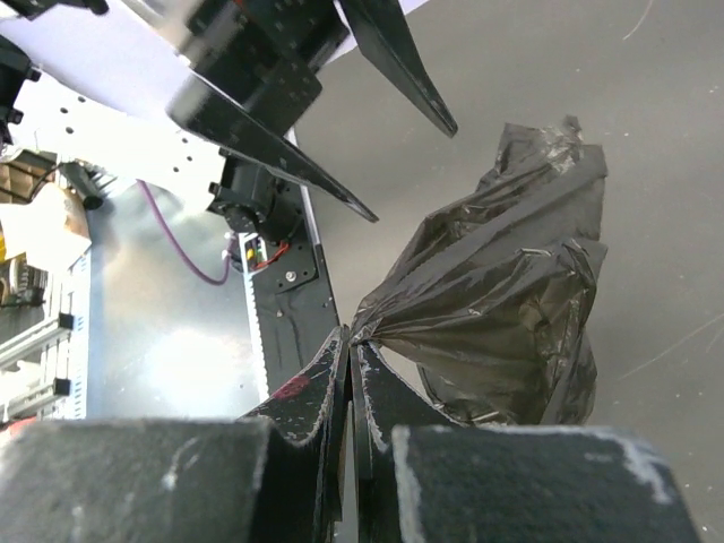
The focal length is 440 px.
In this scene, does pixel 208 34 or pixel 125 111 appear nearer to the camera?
pixel 208 34

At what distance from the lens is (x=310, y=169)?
23.0 centimetres

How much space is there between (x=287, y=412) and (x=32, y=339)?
0.899m

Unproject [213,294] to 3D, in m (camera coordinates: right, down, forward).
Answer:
(-0.221, 0.029, 0.659)

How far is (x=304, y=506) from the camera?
0.054 meters

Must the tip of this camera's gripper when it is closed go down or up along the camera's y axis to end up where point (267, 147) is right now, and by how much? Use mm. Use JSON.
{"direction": "up", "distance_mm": 82}

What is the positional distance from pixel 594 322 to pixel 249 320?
424 mm

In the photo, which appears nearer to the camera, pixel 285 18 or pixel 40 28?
pixel 285 18

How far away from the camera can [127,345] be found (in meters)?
0.709

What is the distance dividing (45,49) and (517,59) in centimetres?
65.2

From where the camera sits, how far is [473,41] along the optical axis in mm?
593

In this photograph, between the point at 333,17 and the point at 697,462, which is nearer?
the point at 333,17

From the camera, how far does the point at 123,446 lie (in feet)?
0.106

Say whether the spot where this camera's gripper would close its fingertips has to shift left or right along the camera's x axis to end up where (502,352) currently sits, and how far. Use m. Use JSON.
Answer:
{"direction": "right", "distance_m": 0.063}

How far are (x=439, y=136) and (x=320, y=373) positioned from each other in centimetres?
52.3

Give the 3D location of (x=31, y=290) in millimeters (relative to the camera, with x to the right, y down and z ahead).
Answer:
(-1425, 64, 1887)

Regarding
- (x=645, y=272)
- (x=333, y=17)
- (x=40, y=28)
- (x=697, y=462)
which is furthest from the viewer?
(x=40, y=28)

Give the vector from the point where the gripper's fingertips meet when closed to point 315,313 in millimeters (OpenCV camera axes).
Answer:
(-56, 29, 420)

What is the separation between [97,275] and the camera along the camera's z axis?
800 mm

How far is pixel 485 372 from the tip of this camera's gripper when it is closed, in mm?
68

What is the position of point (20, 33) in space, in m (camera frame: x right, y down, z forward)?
(-0.464, -0.329, 0.598)

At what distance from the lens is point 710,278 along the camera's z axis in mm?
396

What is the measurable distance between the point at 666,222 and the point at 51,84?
60.9 cm

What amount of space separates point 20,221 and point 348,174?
0.617 m

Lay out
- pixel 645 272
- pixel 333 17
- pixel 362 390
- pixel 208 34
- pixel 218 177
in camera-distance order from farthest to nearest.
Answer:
pixel 218 177, pixel 645 272, pixel 333 17, pixel 208 34, pixel 362 390

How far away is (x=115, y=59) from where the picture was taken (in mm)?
667

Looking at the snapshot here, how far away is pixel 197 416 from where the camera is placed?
602 millimetres
